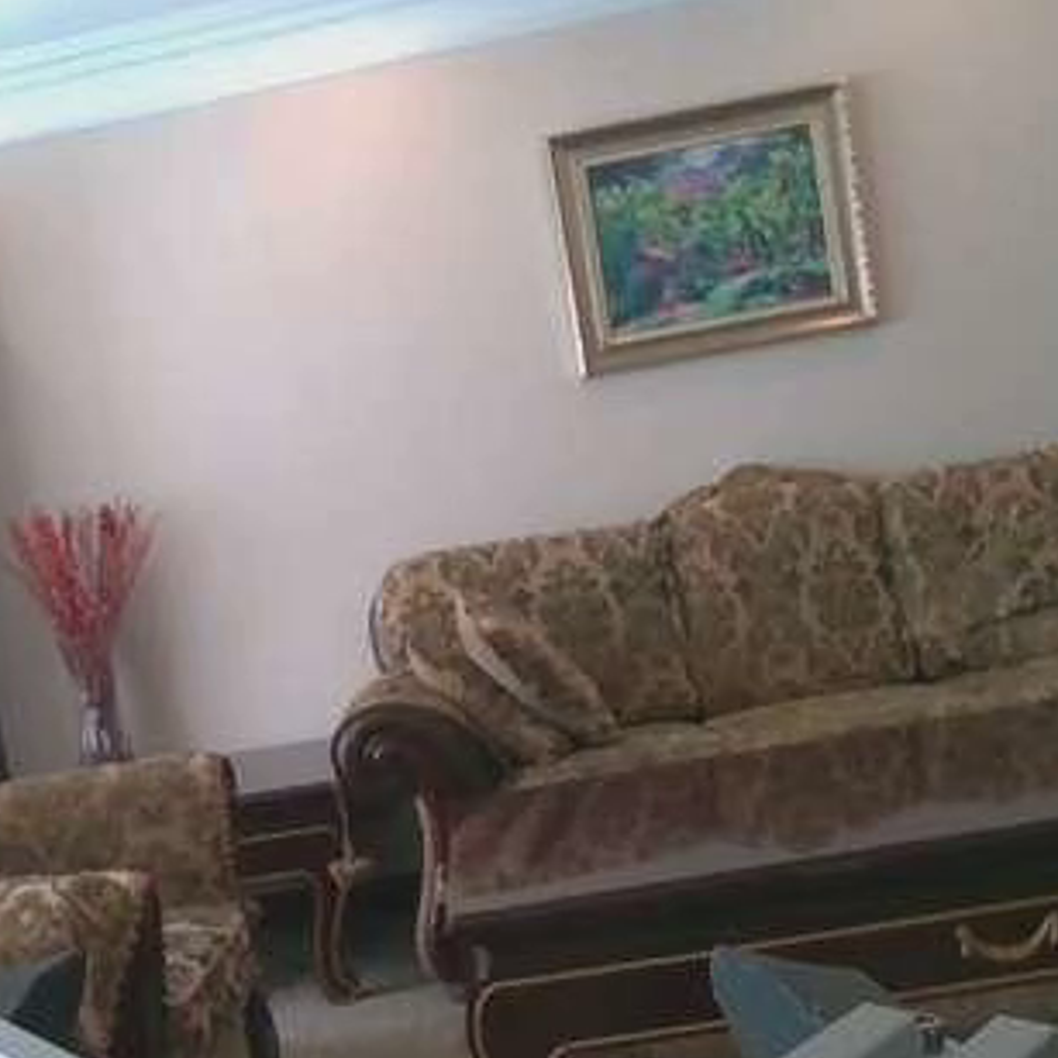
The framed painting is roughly 75.8 centimetres across.
